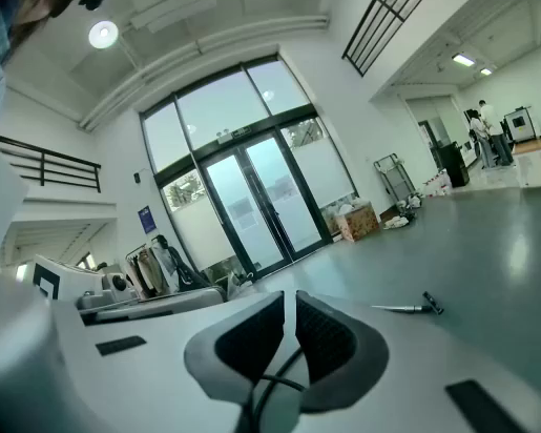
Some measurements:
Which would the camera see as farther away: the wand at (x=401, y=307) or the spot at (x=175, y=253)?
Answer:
the spot at (x=175, y=253)
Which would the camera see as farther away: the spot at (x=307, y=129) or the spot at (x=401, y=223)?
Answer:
the spot at (x=307, y=129)
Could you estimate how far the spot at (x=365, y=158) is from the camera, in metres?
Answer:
about 2.57 metres
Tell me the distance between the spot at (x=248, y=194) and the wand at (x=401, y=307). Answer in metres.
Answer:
about 2.61 metres
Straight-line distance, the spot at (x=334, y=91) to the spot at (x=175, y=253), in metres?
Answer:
about 4.13 metres
